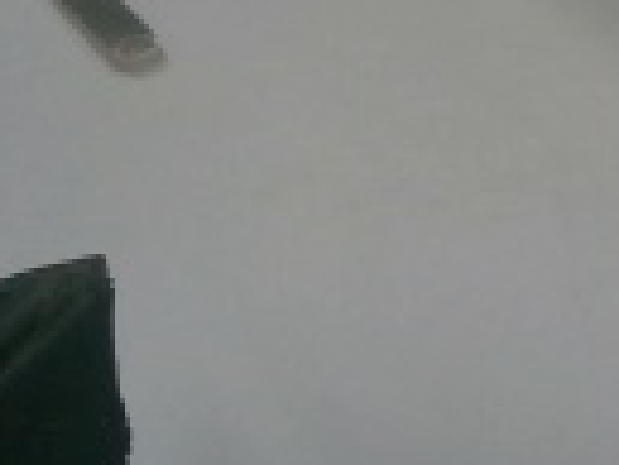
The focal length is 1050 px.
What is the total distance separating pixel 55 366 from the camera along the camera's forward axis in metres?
0.081

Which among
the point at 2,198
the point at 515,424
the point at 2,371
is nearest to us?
the point at 2,371

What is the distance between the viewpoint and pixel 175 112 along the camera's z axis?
0.239m

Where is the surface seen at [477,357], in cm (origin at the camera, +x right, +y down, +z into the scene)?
(3.1, 2.3, 18.9)

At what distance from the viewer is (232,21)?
26.4 centimetres

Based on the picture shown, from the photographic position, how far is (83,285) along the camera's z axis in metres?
0.088

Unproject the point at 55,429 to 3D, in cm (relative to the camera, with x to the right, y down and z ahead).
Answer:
(-1.9, 1.5, 8.1)

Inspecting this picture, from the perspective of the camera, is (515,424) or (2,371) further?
(515,424)

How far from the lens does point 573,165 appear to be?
0.226 meters

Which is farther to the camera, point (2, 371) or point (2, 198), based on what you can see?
point (2, 198)

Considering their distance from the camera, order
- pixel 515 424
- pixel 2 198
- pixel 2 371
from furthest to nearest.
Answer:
pixel 2 198 > pixel 515 424 > pixel 2 371

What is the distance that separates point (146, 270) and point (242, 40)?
0.252ft

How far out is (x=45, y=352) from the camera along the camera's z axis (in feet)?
0.264

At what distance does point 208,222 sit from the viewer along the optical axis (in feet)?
0.702

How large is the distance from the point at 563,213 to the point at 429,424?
6.2 cm

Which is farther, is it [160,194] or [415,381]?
[160,194]

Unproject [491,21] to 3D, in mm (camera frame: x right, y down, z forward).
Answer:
(47, -54, 266)

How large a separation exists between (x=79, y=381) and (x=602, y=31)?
0.695 ft

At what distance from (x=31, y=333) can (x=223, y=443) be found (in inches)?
3.93

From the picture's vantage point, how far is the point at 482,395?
18.3cm

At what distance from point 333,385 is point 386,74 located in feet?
0.302

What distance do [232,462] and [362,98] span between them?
10.0 centimetres

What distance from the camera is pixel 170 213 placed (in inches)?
8.51
